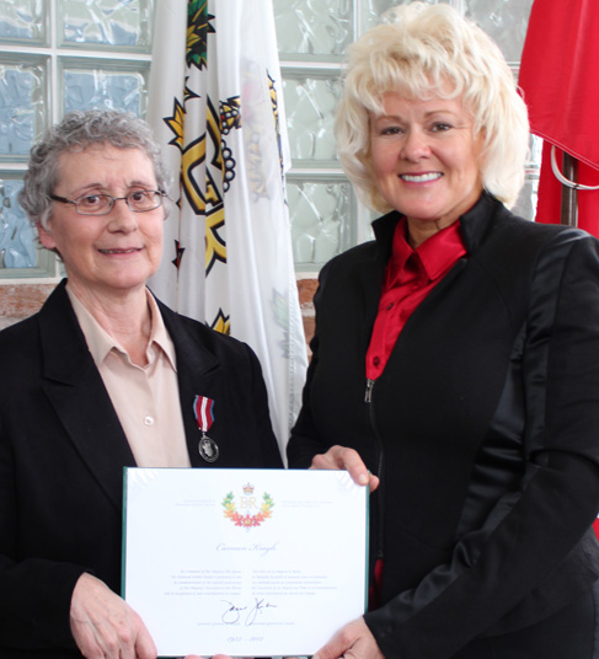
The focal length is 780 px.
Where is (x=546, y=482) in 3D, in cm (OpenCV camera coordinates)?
(36, 22, 111)

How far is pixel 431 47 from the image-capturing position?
1.27 m

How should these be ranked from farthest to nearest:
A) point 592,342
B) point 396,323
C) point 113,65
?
1. point 113,65
2. point 396,323
3. point 592,342

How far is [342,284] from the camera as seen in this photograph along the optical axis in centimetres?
145

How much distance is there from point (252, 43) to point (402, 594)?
126 cm

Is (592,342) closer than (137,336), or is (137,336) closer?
(592,342)

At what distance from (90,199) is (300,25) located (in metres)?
1.28

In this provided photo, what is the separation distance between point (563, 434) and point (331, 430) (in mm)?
411

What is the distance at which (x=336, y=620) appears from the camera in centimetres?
119

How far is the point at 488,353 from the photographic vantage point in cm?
116

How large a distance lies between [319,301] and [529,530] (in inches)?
23.8

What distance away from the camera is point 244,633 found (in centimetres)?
118

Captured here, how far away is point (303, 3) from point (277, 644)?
1.92 meters

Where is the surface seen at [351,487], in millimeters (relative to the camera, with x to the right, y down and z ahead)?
(80, 244, 1191)

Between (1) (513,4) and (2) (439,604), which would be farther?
(1) (513,4)

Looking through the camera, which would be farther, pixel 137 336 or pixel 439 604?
pixel 137 336

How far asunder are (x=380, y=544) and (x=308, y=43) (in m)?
1.68

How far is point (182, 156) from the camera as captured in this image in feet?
6.03

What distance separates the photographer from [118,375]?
1372 mm

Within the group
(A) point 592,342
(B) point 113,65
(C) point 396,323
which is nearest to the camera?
(A) point 592,342

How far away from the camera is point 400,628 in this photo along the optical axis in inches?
44.6

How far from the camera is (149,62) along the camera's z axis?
2.27 m

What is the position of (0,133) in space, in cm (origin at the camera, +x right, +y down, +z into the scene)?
(-82, -54, 216)
